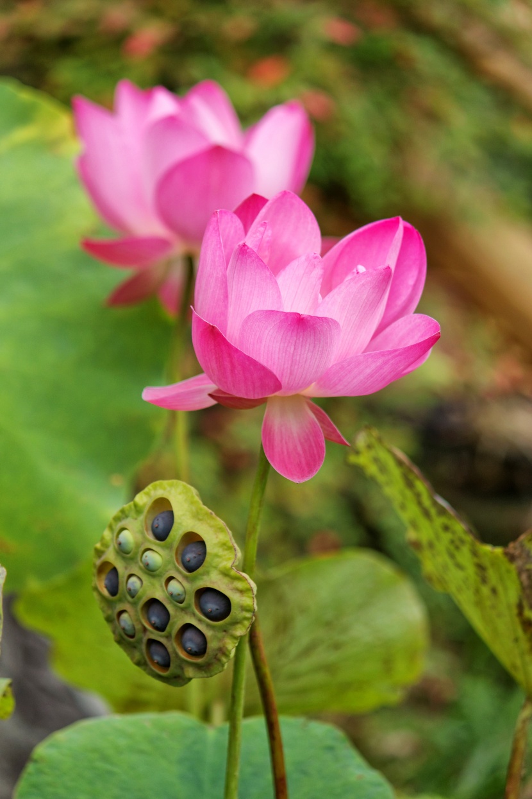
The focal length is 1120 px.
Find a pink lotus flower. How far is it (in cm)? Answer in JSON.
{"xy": [300, 321], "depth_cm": 52.3}
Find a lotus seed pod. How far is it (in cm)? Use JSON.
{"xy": [173, 584], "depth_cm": 50.3}
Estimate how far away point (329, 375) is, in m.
0.54
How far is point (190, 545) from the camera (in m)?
0.51
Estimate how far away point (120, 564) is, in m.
0.52
